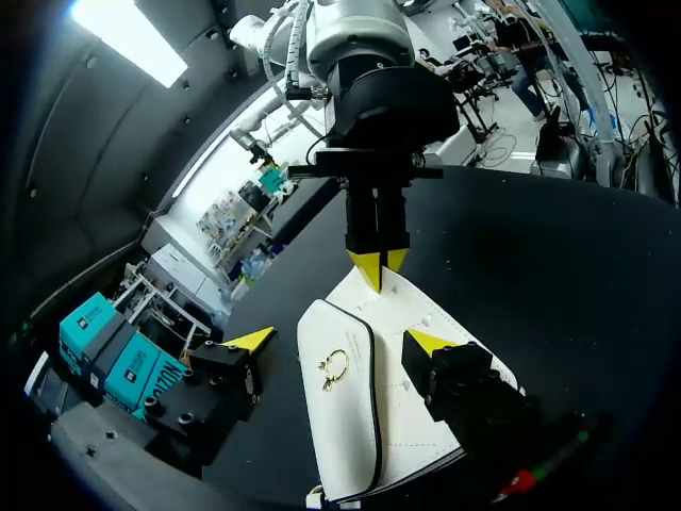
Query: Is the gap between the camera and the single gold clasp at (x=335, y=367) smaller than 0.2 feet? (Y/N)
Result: N.
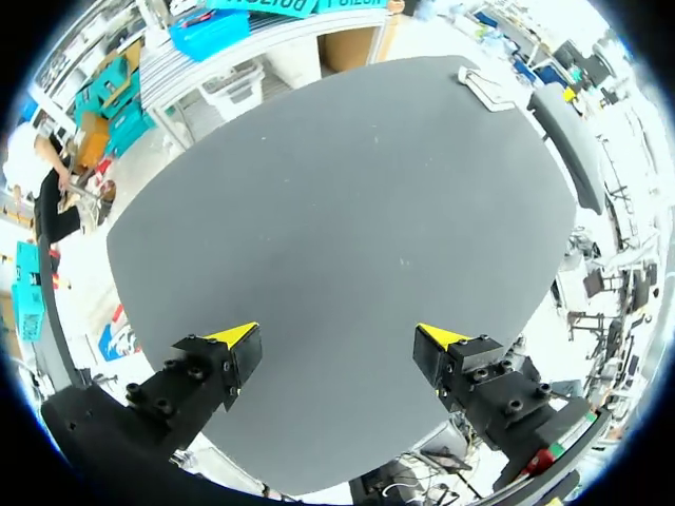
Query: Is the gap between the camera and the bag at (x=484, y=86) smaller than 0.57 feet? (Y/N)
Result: N.
